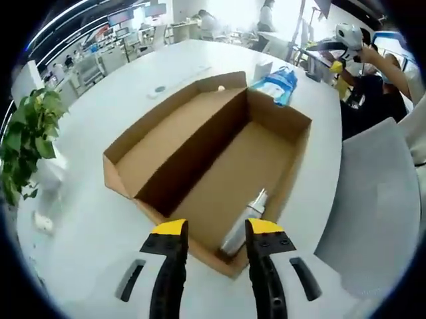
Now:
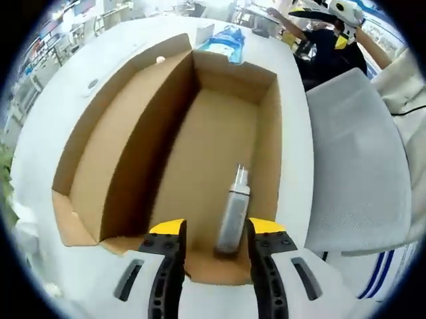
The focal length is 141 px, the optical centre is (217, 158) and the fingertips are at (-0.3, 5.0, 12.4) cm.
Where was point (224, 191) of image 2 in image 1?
[244, 206]
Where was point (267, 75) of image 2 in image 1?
[303, 120]
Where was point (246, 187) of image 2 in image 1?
[262, 207]
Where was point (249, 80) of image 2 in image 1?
[287, 121]
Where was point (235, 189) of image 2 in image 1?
[252, 206]
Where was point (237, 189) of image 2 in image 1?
[255, 206]
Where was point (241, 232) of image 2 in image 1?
[244, 241]
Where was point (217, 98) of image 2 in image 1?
[259, 132]
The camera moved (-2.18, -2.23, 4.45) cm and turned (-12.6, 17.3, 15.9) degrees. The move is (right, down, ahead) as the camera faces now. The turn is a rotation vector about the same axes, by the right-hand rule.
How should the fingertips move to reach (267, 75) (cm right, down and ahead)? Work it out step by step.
Match in image 1: (303, 120)
Lens distortion: too large to triangulate
Depth by eye ≈ 19.9 cm
Right of the camera ≈ 8.5 cm
Down from the camera ≈ -14.1 cm
From the fingertips = (right, down, depth) − fingertips = (8.5, -14.1, 19.9) − (-0.3, 5.0, 12.4) = (8.8, -19.1, 7.5) cm
Between the fingers? no
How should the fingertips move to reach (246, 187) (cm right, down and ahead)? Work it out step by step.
Match in image 1: (262, 207)
Lens distortion: too large to triangulate
Depth by eye ≈ 18.1 cm
Right of the camera ≈ 3.8 cm
Down from the camera ≈ 3.9 cm
From the fingertips = (right, down, depth) − fingertips = (3.8, 3.9, 18.1) − (-0.3, 5.0, 12.4) = (4.1, -1.1, 5.7) cm
Between the fingers? no
